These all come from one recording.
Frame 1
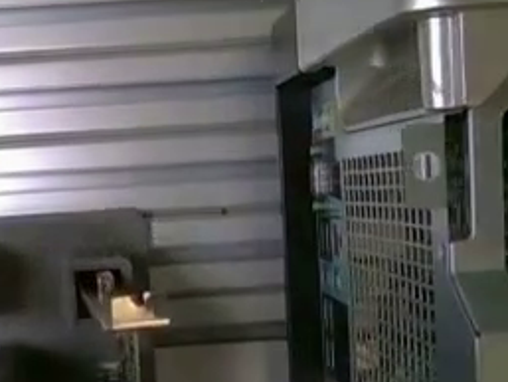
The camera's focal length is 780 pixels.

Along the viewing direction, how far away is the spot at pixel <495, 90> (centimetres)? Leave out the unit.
24.1
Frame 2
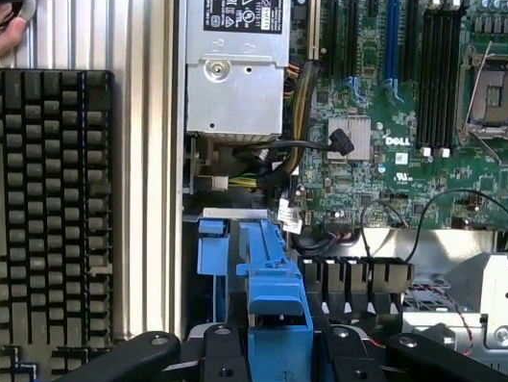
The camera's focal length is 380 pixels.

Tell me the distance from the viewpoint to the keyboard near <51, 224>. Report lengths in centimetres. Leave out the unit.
37.7
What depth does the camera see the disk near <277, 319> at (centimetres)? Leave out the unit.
12.1
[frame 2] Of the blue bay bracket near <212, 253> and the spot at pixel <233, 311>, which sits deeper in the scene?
blue bay bracket near <212, 253>
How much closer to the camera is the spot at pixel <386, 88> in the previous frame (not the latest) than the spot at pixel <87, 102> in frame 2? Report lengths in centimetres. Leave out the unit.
9.8
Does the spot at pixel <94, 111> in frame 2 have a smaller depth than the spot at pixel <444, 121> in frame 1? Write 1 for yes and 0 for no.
0
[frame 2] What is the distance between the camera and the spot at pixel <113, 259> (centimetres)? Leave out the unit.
40.0
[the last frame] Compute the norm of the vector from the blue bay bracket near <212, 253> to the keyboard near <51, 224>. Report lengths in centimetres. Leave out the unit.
21.2
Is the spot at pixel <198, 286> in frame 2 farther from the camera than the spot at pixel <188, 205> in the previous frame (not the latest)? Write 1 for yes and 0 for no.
0
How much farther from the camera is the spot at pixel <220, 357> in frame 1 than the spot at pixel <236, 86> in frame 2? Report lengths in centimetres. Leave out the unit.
13.7
